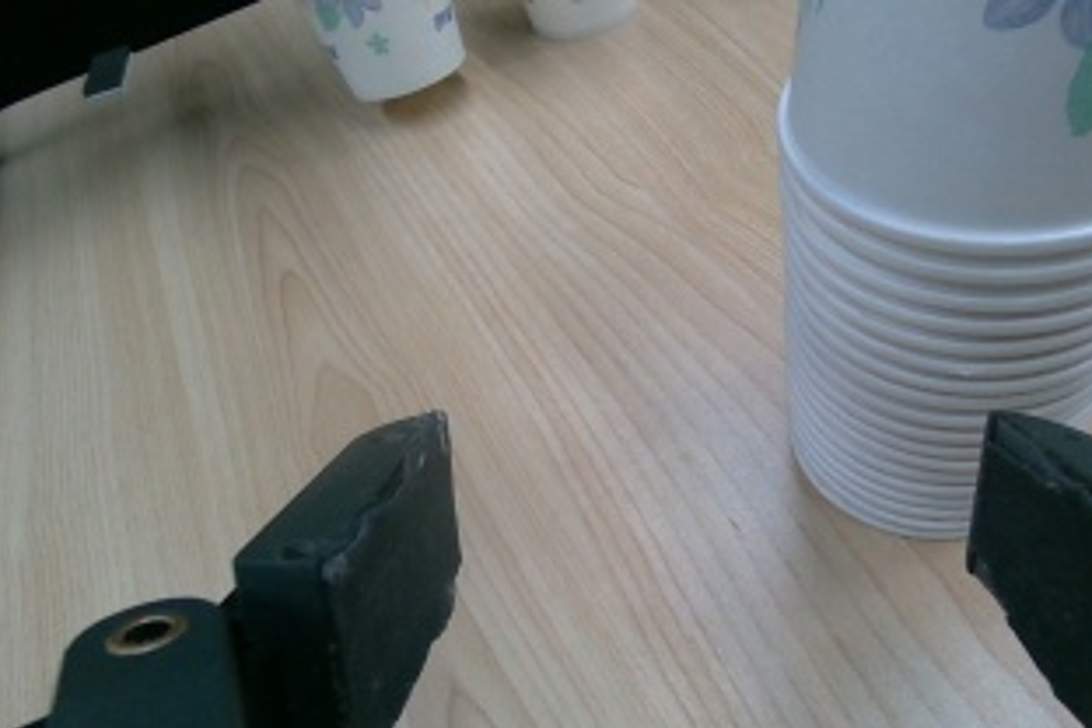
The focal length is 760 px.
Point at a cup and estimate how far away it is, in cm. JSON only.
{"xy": [393, 43], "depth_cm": 31.3}
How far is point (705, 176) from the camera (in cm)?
28.3
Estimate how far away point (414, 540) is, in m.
0.084
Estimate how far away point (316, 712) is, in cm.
6.7
